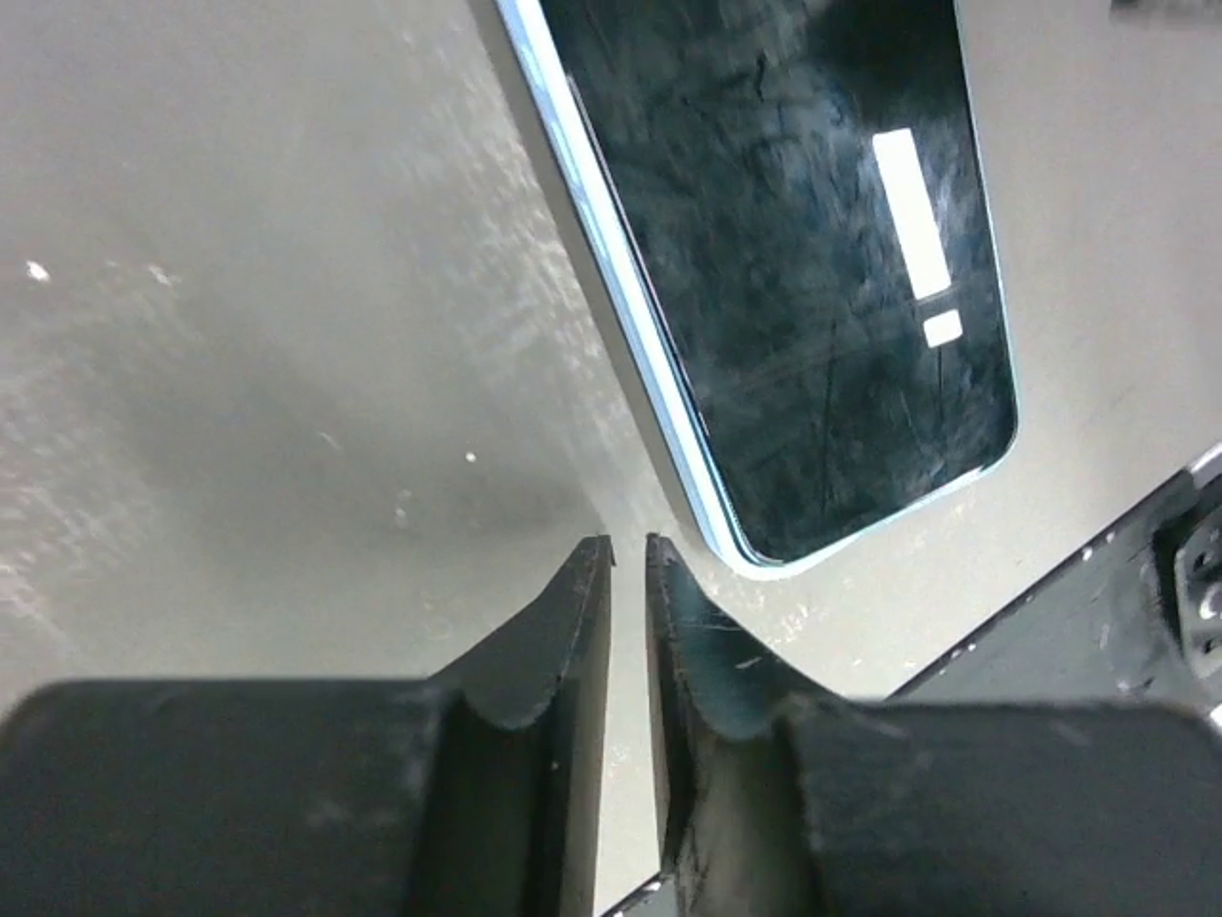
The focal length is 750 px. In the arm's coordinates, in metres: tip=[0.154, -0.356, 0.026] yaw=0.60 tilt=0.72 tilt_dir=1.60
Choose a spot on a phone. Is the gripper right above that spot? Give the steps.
Phone: pixel (770, 163)
Spot straight below the gripper: (598, 532)
Offset right in the picture: about 0.033 m
Offset up in the picture: about 0.074 m
Picture right, in the arm's axes = (cos(yaw), sin(yaw)) = (cos(0.60), sin(0.60)) = (0.825, 0.565)
Picture up, in the arm's axes = (-sin(yaw), cos(yaw)) = (-0.565, 0.825)
Move = offset right * picture right + offset up * picture up = 0.033 * (0.825, 0.565) + 0.074 * (-0.565, 0.825) = (-0.015, 0.080) m
Target = tip + move = (0.154, -0.356) + (-0.015, 0.080) = (0.139, -0.276) m
Distance to move = sqrt((-0.015)^2 + 0.080^2) = 0.081 m
Lined up (within 0.02 m)? 0.081 >= 0.02, so no
